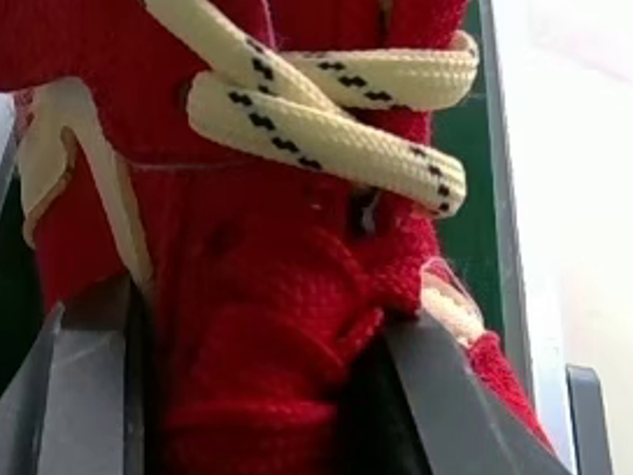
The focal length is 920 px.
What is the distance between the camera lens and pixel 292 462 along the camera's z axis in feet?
0.237

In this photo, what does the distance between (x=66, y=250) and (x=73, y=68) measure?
21 millimetres

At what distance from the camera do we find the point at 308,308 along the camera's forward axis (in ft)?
0.251

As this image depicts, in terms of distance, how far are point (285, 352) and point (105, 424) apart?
0.016 m

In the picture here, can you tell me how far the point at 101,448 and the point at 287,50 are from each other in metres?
0.038

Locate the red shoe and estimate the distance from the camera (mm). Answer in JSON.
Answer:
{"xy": [257, 47], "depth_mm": 76}

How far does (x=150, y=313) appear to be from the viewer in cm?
8.5

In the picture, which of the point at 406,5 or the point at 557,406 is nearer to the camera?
the point at 406,5

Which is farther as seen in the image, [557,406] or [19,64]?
[557,406]

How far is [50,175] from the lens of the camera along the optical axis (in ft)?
0.328

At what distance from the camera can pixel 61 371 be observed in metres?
0.073

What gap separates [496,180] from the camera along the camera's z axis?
0.533ft

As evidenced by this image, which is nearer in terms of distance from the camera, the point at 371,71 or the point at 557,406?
the point at 371,71

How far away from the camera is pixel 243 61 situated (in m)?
0.076

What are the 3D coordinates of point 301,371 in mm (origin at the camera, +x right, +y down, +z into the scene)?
(-1, 11, 75)

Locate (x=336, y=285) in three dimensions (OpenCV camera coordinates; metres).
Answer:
(0.001, 0.004, 0.078)

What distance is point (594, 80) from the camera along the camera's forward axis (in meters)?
0.289

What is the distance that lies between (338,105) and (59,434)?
3.5 cm
